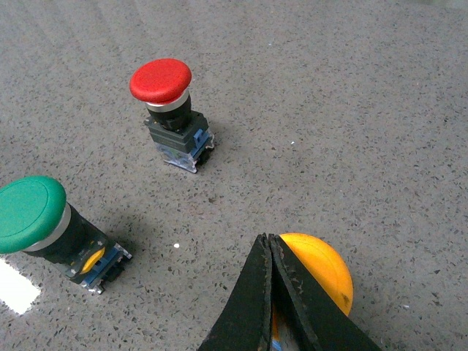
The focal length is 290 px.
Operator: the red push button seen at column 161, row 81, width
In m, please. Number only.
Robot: 0.035
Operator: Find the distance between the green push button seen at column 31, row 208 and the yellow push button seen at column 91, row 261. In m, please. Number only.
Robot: 0.040
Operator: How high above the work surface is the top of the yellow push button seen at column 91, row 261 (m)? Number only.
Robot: 0.037
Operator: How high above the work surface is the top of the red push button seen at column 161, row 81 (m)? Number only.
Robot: 0.073
